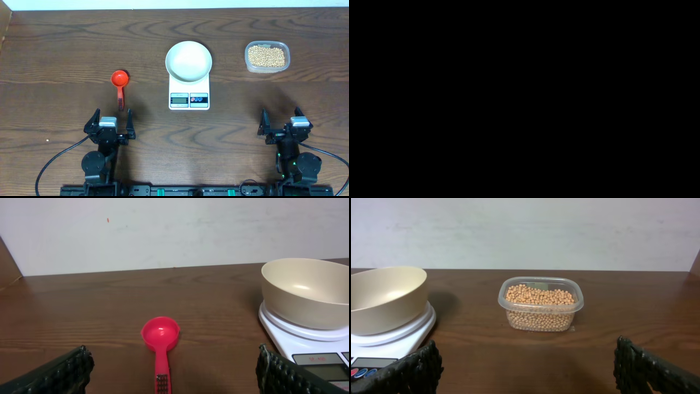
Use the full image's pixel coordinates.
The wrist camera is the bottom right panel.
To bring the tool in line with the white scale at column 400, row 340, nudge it left.
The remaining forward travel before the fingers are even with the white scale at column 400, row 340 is 16.9 cm.
